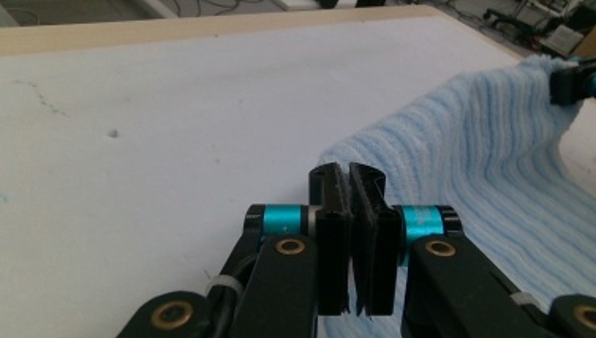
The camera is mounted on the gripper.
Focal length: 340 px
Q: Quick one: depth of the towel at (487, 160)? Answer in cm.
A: Close to 22.6 cm.
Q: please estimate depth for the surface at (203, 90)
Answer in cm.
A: I'd say 24.3 cm.
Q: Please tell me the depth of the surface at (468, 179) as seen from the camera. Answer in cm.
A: It's 22.4 cm away.
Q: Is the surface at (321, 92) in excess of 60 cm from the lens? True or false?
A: False.
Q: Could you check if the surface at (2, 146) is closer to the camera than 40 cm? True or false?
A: True.
